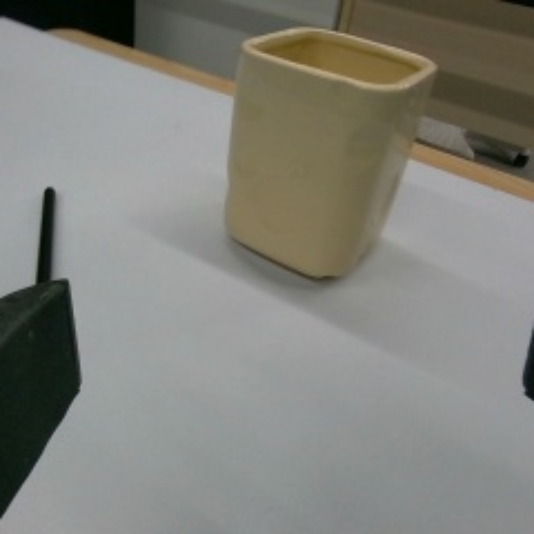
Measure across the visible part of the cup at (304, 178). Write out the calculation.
Physical span ≈ 13.2 cm
Opposite edges: (280, 264), (346, 33)
Span in pixels = √((346 - 280)² + (264 - 33)²) = 240 px
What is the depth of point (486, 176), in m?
0.459
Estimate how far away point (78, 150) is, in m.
0.353
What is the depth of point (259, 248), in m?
0.271
